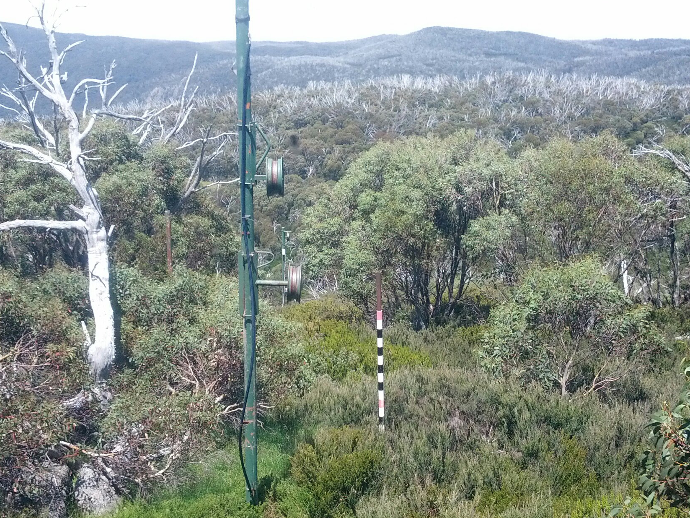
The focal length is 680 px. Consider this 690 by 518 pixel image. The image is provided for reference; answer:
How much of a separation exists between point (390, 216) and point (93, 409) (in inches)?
390

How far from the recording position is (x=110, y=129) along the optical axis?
1627cm

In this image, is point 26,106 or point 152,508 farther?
point 26,106

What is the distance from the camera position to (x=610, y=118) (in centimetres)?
4979

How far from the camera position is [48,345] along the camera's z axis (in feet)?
27.7

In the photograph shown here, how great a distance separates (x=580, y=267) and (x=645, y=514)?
27.8ft

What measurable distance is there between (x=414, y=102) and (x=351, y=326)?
5030 cm

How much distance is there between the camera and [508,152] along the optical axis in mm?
39502

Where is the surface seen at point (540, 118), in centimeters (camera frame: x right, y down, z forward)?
(1601, -1148, 5510)

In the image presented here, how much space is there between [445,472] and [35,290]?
6623mm

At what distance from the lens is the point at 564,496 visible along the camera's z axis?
7118 millimetres

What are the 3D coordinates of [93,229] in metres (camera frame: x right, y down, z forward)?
(-3.52, -0.41, 9.68)

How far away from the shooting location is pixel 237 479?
789 centimetres

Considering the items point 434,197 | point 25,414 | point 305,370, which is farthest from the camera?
point 434,197

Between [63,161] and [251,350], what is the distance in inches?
362

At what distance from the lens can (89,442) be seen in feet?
26.9

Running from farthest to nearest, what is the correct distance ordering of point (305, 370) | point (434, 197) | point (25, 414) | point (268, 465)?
point (434, 197) → point (305, 370) → point (268, 465) → point (25, 414)

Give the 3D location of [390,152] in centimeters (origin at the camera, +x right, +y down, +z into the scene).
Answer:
(151, -354, 2250)

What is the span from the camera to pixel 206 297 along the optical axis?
36.3ft

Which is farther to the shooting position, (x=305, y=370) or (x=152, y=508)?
(x=305, y=370)

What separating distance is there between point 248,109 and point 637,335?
28.1 feet

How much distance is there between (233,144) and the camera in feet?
145

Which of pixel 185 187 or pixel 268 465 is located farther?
pixel 185 187
